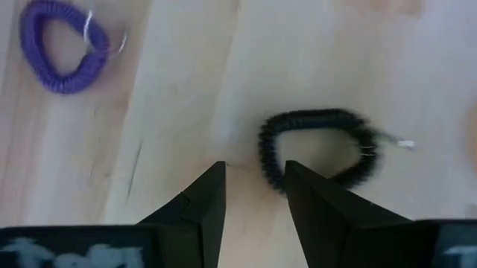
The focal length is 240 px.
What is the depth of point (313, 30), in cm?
11.5
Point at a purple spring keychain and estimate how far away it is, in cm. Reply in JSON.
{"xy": [54, 12], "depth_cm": 12.0}
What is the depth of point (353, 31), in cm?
11.3
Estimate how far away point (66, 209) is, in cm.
12.9
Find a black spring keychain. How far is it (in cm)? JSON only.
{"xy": [338, 119], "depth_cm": 10.9}
